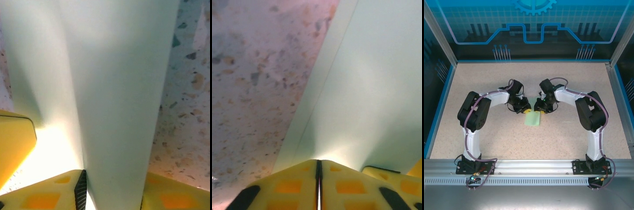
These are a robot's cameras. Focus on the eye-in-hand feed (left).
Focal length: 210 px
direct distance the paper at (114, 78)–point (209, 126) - 1.5in
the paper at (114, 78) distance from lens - 3.0in
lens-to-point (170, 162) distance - 3.4in
